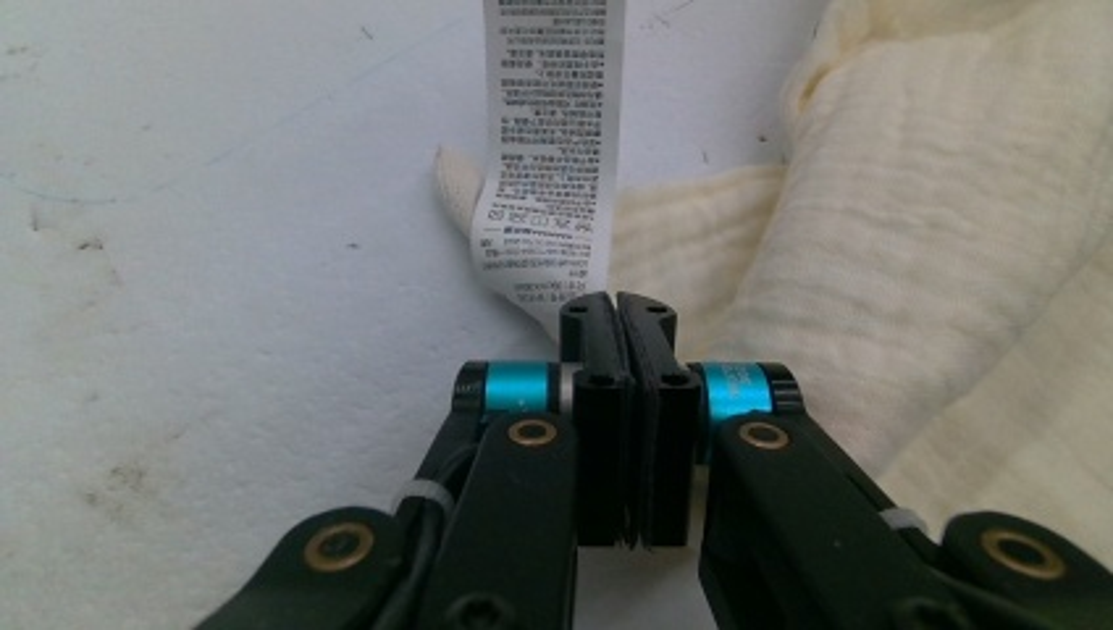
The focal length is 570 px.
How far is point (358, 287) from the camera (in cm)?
12.5
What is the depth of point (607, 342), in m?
0.087
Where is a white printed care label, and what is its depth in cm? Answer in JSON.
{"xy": [531, 56], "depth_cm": 10.1}
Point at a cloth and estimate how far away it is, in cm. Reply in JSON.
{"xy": [893, 263], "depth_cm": 9.7}
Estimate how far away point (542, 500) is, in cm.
6.0
